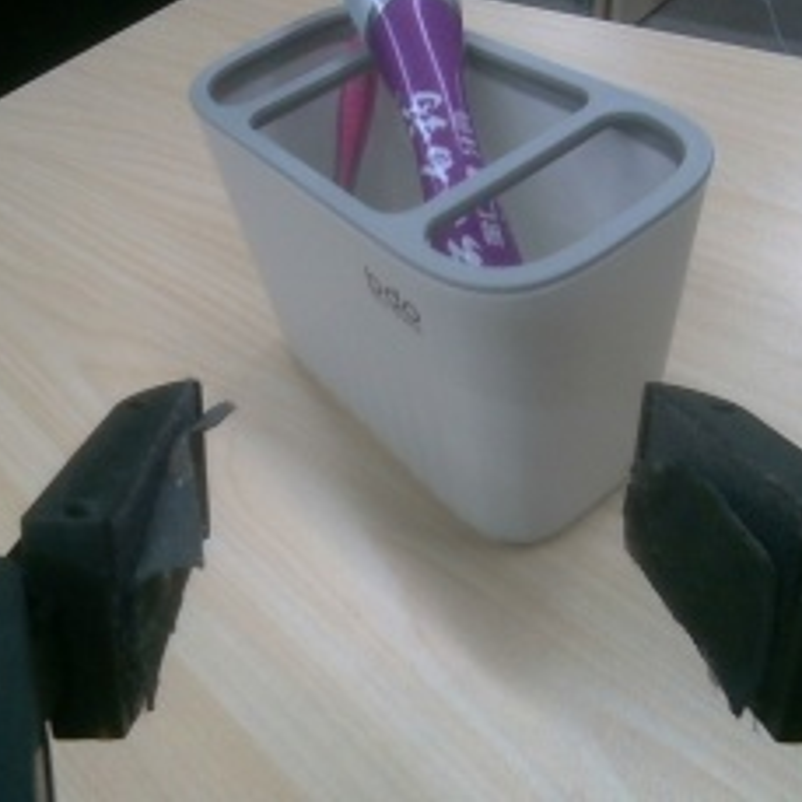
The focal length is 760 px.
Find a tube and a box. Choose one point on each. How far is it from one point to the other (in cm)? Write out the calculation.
Tube: at (425, 43), depth ≈ 20.1 cm
Box: at (492, 362), depth ≈ 17.5 cm
Difference across the image ≈ 8.6 cm
Depth difference = 20.1 − 17.5 = 2.6 cm
Total distance = √(difference across the image² + depth difference²) = √(8.6² + 2.6²) = 9.0 cm
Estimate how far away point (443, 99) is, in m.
0.199
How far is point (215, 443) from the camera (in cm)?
28.9
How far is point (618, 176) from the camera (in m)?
0.196
